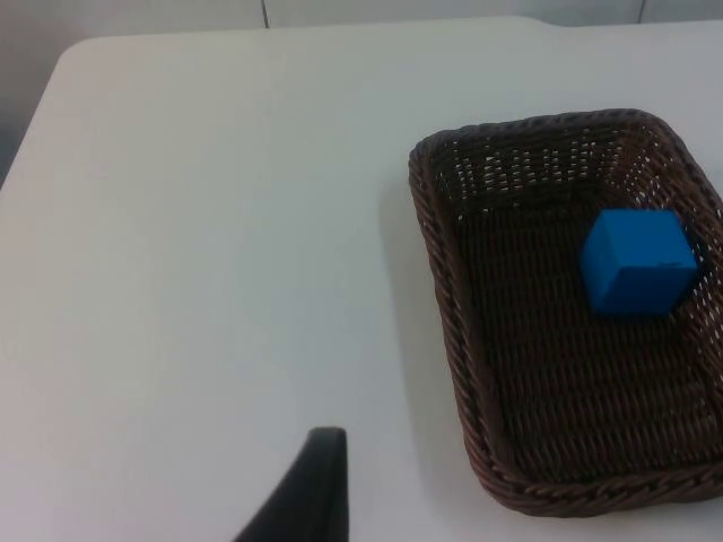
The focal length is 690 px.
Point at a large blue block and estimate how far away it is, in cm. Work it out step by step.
Location: (635, 260)
Edges: (580, 262), (696, 262)
Apparent span = 696 - 580 = 116 px
Real span ≈ 7.6 cm
Depth = focal length × real span / apparent span = 690 × 7.6 / 116 = 45.2 cm
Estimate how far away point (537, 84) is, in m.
0.66
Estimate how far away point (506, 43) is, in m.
0.71
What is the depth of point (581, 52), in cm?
69.0
